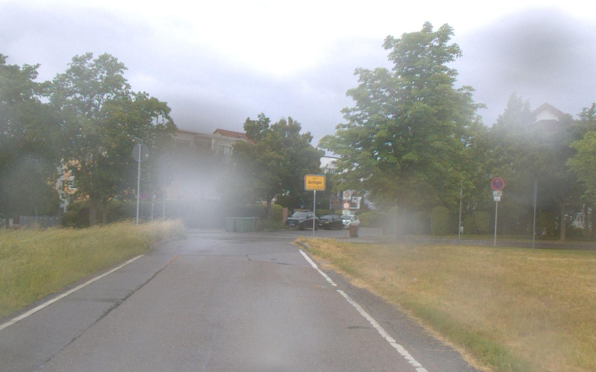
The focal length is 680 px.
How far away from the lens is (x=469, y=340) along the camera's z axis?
7531mm

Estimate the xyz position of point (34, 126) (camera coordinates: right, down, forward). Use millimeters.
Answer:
(-14372, -3129, 36485)

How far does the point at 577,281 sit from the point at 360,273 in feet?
14.0

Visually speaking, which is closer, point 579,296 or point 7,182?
point 579,296

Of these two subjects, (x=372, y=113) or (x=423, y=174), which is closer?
(x=423, y=174)

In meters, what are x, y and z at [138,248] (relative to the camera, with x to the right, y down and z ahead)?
(-4.53, 1.71, 19.01)

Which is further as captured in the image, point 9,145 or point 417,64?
point 9,145

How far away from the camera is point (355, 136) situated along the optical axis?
31.3m

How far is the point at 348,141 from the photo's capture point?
103 feet

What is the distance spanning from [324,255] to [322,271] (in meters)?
4.15

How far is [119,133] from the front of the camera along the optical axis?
120 ft

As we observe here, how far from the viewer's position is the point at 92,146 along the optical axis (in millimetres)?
35913

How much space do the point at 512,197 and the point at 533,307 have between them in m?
32.5

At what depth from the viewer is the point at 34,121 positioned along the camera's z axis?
119ft

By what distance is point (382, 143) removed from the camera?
30613 millimetres

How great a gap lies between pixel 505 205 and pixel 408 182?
2016cm

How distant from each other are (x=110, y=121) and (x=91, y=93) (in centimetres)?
233

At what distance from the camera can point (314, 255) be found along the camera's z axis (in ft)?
64.5

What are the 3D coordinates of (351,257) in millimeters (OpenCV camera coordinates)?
(1399, 1787, 17687)

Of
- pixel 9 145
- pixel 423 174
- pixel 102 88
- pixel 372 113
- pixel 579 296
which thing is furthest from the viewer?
pixel 9 145

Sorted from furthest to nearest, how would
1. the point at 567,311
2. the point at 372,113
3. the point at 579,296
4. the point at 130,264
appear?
the point at 372,113, the point at 130,264, the point at 579,296, the point at 567,311

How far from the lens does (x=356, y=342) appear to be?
293 inches

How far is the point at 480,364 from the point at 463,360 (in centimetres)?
17
